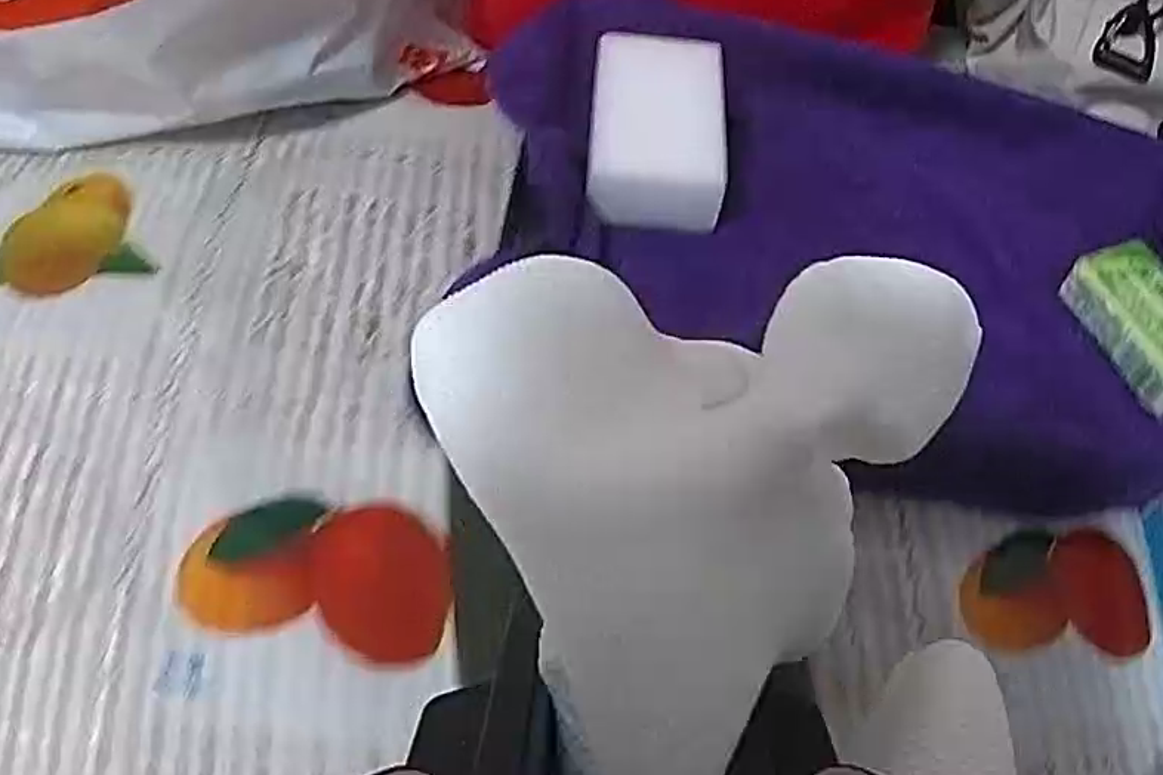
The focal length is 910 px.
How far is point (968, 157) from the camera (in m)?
0.407
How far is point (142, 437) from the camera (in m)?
0.271
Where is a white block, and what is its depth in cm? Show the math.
Position in the image: (659, 117)
Edges: (591, 127), (725, 136)
Span in pixels = √((725 − 591)² + (136 − 127)²) = 134 px
Physical span ≈ 5.1 cm
Distance from the camera = focal length × physical span ÷ span in pixels = 910 × 5.1 ÷ 134 = 34.6 cm
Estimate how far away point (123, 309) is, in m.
0.297
